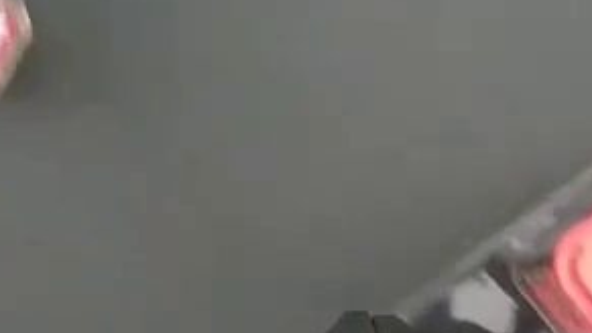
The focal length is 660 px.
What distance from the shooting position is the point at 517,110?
272 mm

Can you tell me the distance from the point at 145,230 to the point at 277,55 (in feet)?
0.313

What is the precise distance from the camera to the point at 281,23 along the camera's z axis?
0.292 metres

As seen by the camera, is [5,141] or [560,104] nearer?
[560,104]

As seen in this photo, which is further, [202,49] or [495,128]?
[202,49]

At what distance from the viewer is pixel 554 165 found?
26.7 cm

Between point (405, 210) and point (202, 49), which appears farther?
point (202, 49)

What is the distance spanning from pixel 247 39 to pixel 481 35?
0.327ft

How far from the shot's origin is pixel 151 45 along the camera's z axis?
30.0cm

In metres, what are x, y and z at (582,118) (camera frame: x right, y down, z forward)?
(0.117, -0.019, 0.267)

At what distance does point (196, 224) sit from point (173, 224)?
10mm

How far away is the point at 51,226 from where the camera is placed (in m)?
0.296

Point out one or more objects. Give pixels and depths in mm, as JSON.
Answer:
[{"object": "dark bin", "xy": [513, 313], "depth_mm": 251}]

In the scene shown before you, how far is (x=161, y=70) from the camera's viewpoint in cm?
29.8

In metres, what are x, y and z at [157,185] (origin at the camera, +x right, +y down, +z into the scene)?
(-0.060, 0.009, 0.291)

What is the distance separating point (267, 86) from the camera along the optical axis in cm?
28.9

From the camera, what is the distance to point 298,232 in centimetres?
27.8

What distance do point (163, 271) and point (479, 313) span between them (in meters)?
0.134
